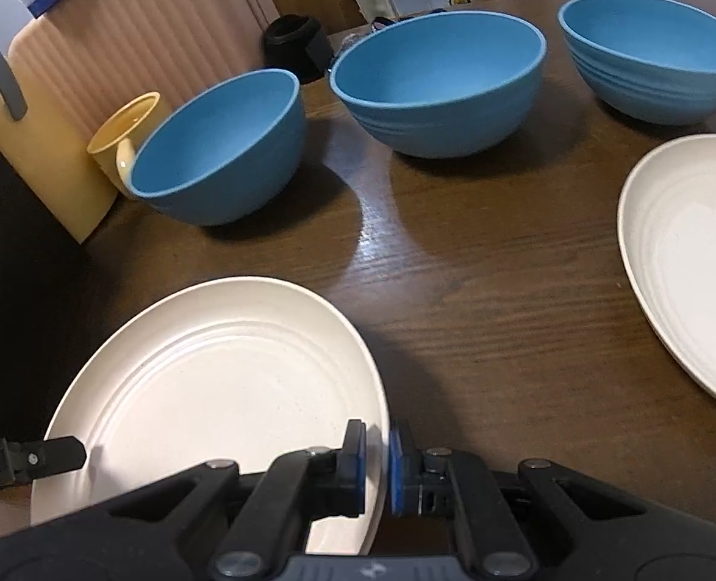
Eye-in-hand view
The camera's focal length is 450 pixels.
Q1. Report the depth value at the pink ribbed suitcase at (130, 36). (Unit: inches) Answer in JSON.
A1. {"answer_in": 15.8}

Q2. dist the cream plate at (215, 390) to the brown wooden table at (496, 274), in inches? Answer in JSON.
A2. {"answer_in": 6.4}

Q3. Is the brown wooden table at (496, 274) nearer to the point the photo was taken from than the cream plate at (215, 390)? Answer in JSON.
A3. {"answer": false}

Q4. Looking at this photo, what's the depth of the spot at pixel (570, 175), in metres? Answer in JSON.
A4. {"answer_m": 0.276}

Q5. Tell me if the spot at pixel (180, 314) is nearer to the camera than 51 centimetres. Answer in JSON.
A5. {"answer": true}

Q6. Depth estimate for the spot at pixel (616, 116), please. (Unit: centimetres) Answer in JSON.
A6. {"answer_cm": 29.6}

